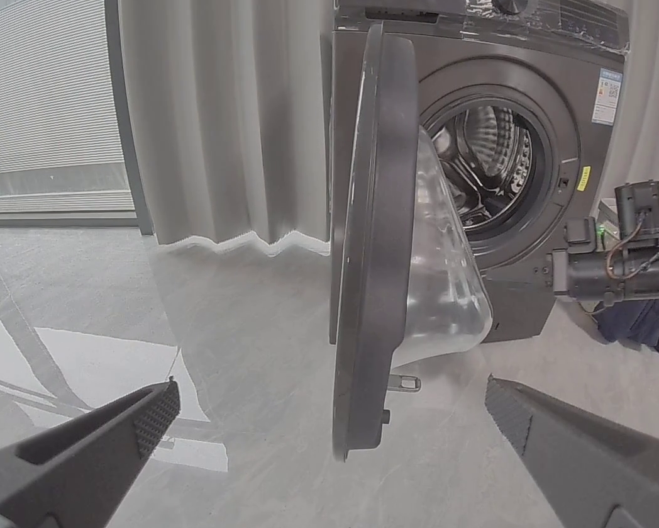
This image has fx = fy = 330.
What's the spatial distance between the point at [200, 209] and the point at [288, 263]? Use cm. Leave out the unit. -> 40.4
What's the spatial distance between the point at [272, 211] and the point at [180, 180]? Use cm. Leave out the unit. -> 37.2
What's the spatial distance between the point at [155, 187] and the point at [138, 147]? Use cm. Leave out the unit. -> 16.1
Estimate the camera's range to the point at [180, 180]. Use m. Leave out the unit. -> 1.136
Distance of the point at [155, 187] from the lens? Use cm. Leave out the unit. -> 109.6
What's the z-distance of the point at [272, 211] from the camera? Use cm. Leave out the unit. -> 119.3
